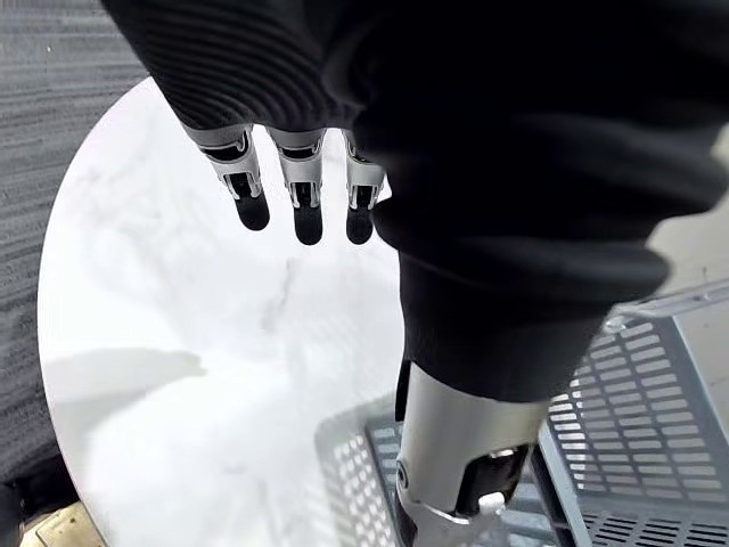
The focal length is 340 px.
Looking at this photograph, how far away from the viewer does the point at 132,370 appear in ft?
0.762

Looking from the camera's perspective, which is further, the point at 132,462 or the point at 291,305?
the point at 291,305

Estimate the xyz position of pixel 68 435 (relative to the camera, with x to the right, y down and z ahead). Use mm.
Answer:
(-178, 88, 204)

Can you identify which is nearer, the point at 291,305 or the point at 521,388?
the point at 521,388

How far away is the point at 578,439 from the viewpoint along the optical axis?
1.606 feet

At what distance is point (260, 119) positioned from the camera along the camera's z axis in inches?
4.02

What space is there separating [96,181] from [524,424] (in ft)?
1.047

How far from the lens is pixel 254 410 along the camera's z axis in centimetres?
27.0

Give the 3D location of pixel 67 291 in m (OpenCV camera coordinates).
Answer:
(-0.199, 0.004, 0.227)

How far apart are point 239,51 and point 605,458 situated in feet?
1.991

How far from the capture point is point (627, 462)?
0.458 m

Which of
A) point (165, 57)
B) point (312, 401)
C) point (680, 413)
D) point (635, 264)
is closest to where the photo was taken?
point (635, 264)

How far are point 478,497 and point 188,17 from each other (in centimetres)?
12.1

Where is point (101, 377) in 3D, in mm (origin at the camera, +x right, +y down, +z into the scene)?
(-172, 59, 222)

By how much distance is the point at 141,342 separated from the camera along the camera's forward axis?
0.241 m

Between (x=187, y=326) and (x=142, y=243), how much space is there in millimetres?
71

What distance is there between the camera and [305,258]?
1.151 ft

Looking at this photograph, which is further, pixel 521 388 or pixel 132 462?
pixel 132 462

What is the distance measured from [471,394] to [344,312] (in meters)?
0.292

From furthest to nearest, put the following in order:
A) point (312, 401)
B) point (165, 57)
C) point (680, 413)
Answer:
point (680, 413) → point (312, 401) → point (165, 57)

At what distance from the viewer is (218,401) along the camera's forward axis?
0.257 metres

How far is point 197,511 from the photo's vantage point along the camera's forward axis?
226 millimetres

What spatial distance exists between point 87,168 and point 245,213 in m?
0.173
